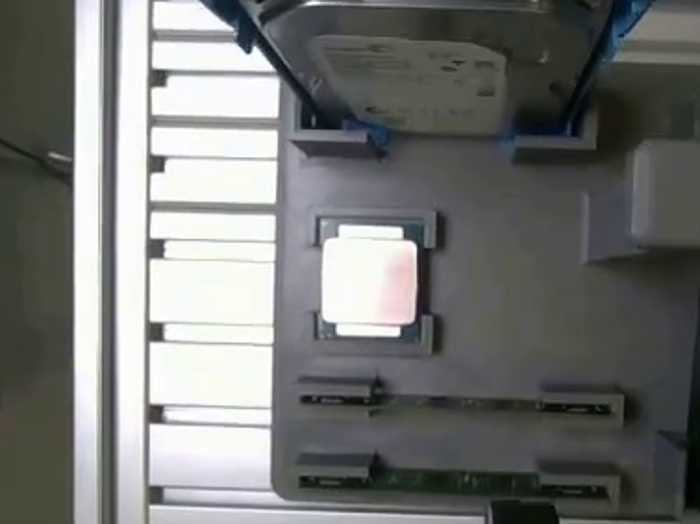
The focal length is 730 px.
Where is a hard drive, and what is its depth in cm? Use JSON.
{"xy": [426, 63], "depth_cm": 22.9}
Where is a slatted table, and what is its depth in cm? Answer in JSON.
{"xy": [202, 350], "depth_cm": 34.9}
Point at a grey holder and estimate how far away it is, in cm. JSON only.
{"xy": [499, 332], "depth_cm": 33.4}
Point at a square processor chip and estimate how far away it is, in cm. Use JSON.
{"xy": [373, 280], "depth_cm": 32.1}
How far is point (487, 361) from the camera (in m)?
0.335
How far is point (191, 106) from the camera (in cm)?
34.4
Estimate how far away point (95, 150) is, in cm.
34.4
